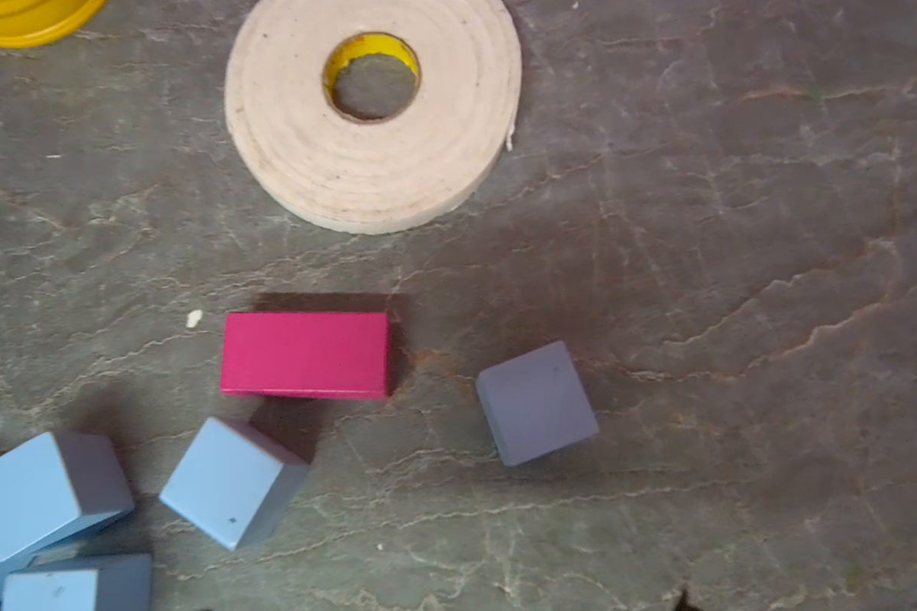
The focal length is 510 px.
Question: Can you tell whether the pink block is broader than 1 cm? Return a boolean.
Answer: true

Question: How long is the pink block from one end to the other, in centimeters? Number only.
Answer: 6.0

Question: Please compute the straight-line distance between the pink block at (317,356) and the skewed blue cube at (48,489). Give it in centimeters. Number only.
Answer: 9.4

Question: How far is the pink block from where the picture was taken, in centimeters? Number only.
Answer: 18.5

